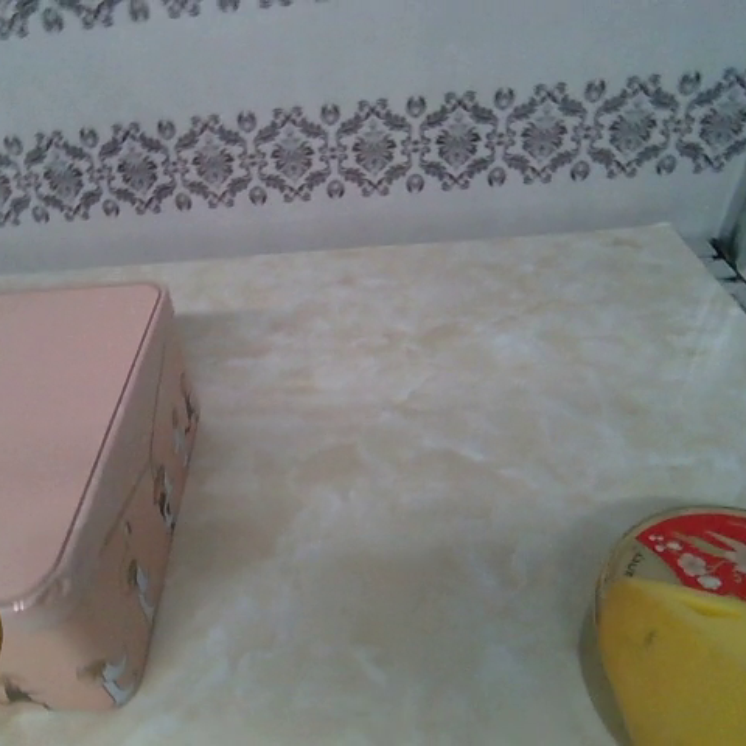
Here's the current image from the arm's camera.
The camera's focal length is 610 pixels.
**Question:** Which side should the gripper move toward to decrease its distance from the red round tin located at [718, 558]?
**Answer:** right

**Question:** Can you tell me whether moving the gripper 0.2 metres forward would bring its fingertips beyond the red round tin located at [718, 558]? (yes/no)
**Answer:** yes

